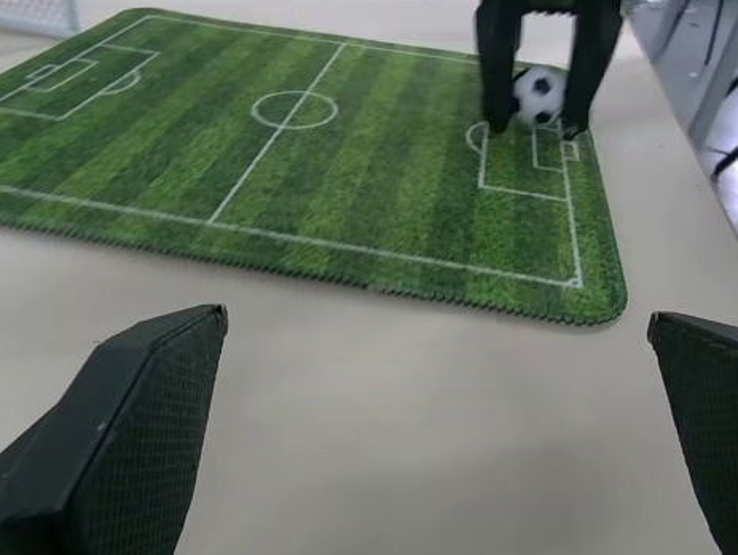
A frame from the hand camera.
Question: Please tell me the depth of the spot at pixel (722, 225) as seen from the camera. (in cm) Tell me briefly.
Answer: 20.0cm.

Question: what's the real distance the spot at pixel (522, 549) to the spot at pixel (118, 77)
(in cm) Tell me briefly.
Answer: Estimated: 23.9cm.

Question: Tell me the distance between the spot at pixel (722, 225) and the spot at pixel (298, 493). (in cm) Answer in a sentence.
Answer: It comes to 16.5cm.

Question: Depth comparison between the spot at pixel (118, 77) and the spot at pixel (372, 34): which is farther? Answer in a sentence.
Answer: The spot at pixel (372, 34) is more distant.

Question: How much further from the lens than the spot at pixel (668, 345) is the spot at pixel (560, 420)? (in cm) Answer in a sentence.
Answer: It's 3.4cm farther away.

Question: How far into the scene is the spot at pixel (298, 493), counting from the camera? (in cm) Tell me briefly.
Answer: 11.3cm or so.

